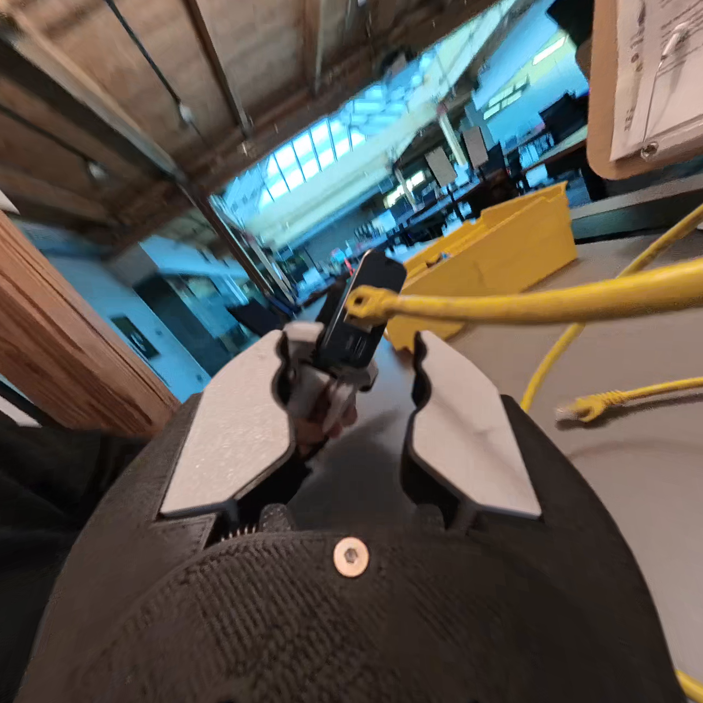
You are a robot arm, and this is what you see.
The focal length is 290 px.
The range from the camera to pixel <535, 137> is 4.09m.
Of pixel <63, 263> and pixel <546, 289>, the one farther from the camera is pixel <63, 263>.
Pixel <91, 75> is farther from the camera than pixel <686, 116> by 2.46m.
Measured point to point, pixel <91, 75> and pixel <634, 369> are 4.40m apart.
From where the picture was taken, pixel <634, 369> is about 0.21m away.
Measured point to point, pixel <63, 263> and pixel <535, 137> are 6.56m apart.
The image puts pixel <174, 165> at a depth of 4.10m.
